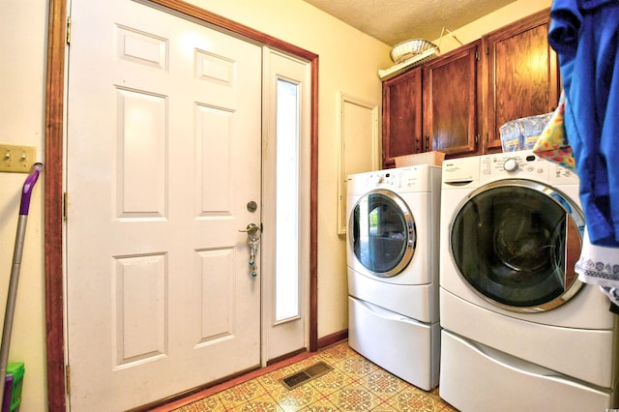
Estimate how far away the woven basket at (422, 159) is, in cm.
179.2
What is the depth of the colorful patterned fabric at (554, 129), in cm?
60.4
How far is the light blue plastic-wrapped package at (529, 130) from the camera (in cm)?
137.3
